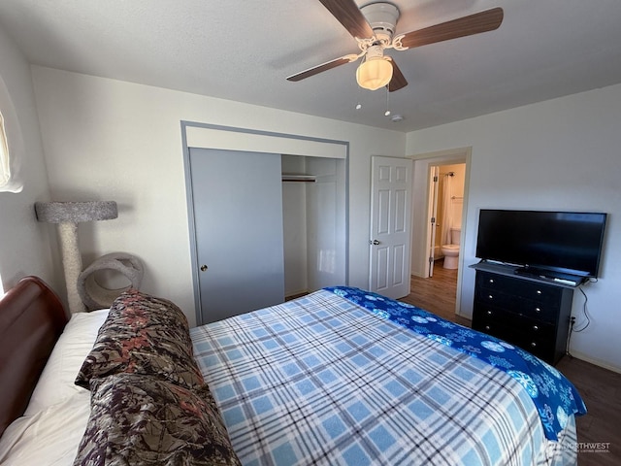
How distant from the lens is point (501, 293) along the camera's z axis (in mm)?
2559

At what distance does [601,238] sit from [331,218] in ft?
8.40

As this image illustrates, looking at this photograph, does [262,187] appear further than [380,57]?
Yes

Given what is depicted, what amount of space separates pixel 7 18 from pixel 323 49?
1.61 m

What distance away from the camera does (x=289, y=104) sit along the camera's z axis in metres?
2.53

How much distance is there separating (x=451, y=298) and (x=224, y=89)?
3956 millimetres

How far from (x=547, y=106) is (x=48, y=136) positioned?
4.18m

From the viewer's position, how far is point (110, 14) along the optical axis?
4.13 ft

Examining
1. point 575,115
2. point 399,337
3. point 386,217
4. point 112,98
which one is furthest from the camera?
point 386,217

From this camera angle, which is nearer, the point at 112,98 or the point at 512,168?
the point at 112,98

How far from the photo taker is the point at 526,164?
266 cm

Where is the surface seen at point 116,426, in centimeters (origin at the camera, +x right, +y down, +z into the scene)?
(-44, 44, 59)

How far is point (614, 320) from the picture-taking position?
2.26 metres

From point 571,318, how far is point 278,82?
3.40 m

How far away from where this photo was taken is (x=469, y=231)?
314 cm

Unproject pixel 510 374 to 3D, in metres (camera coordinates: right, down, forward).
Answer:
(0.92, 0.65, 1.19)

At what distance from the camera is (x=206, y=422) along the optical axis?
2.35 ft

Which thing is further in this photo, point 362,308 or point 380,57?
point 362,308

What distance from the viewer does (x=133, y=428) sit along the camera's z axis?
0.59 metres

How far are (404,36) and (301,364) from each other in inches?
63.1

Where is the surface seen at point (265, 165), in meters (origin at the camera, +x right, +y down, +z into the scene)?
(-0.47, -0.71, 2.72)

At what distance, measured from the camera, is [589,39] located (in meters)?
1.49

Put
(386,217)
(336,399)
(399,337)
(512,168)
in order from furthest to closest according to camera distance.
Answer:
(386,217) > (512,168) > (399,337) > (336,399)
